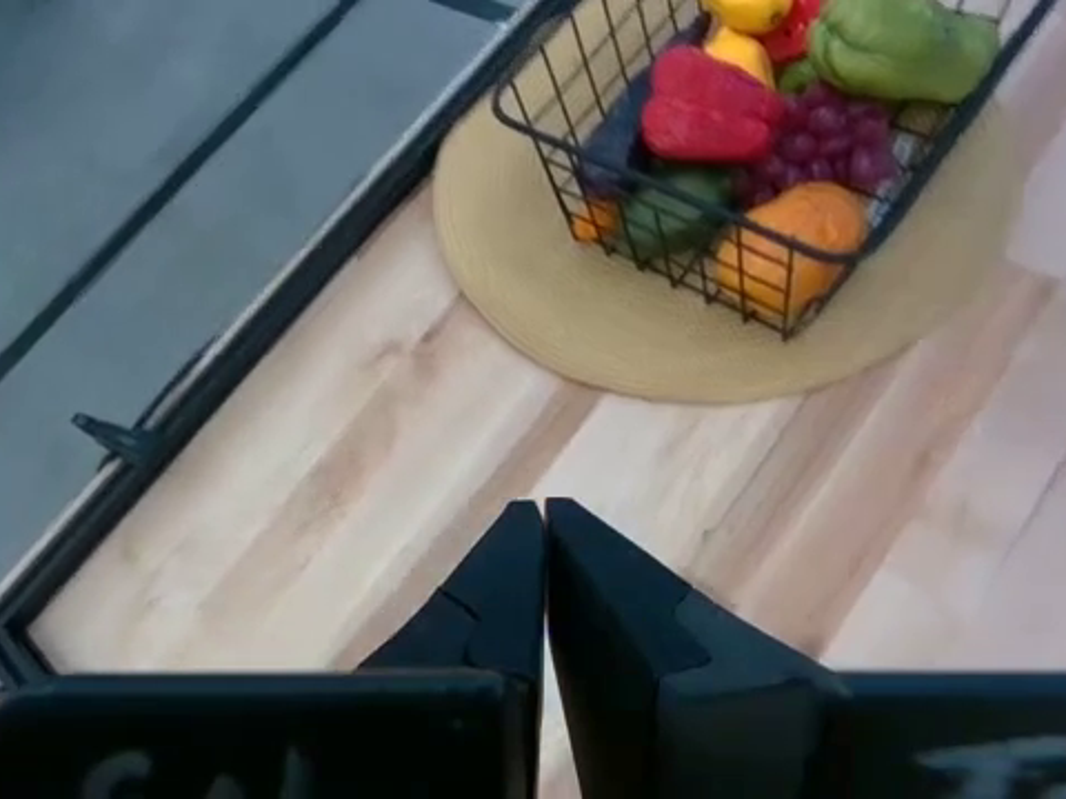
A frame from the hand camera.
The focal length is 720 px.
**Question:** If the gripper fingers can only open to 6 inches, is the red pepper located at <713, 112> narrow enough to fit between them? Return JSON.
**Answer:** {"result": true}

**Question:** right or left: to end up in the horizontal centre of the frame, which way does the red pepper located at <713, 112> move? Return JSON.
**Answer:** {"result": "left"}

